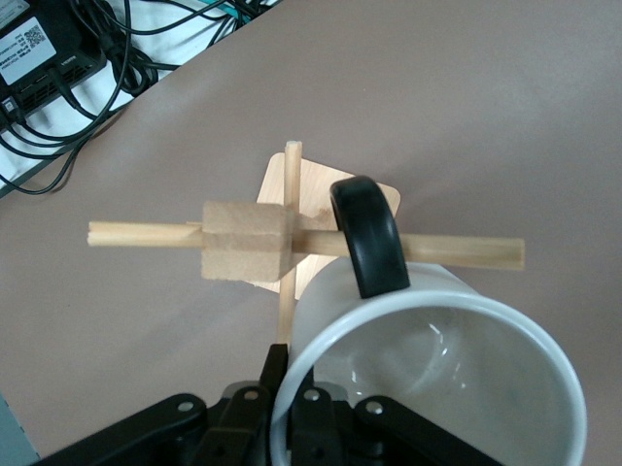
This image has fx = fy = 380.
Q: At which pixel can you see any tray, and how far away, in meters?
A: tray not found
Q: is there a rack peg here
Answer yes or no.
A: yes
